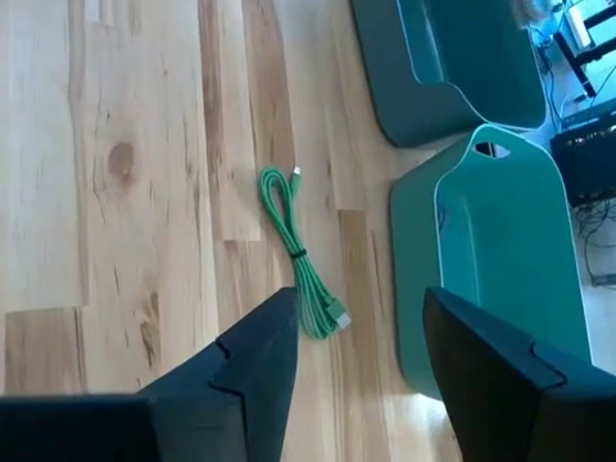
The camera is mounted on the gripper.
Please estimate how far pixel <282, 182> lies from pixel <162, 338>. I need it in centimetres. Answer in JSON.
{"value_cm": 16.3}
Please estimate how far pixel <407, 102> lies from pixel <266, 223>. I need it in centimetres. Answer in JSON.
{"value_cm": 19.8}
Please estimate how far pixel <510, 417> lies from pixel <167, 226>. I need it in centimetres. Answer in JSON.
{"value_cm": 29.4}
How do pixel <167, 226> and pixel <266, 223> compare, which is closer to the camera? Answer in JSON.
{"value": "pixel <167, 226>"}
Compare pixel <162, 338> with pixel <574, 28>: which one is closer to the camera? Answer in JSON.
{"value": "pixel <162, 338>"}
